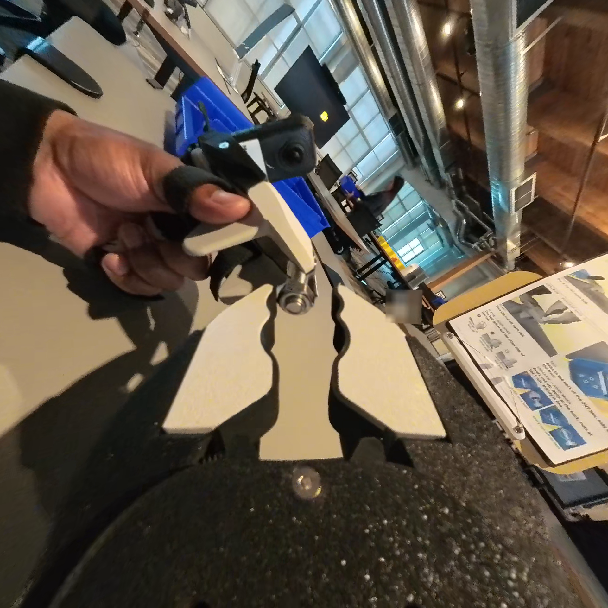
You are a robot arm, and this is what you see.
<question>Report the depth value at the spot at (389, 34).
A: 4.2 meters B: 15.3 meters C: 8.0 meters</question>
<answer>A</answer>
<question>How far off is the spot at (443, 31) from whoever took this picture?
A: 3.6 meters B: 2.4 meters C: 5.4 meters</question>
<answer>A</answer>
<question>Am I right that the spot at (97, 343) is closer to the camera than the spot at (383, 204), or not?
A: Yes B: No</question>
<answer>A</answer>
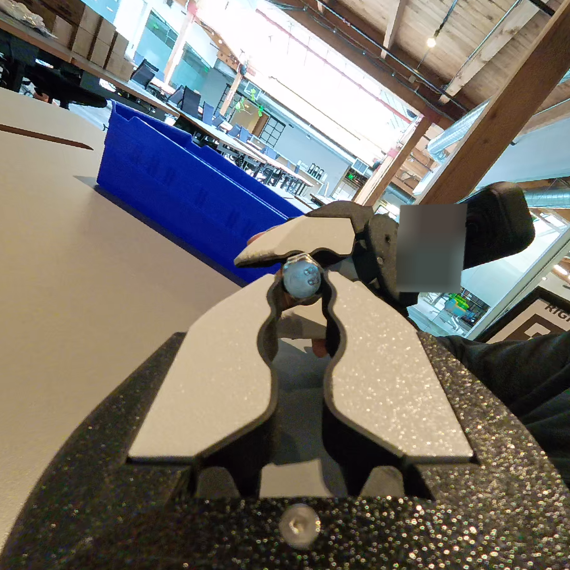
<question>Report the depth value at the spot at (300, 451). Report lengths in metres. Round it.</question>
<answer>0.2 meters</answer>
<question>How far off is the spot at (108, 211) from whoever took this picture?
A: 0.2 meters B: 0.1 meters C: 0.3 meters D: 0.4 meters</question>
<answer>D</answer>
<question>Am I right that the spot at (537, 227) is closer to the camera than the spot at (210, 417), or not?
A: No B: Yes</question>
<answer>A</answer>
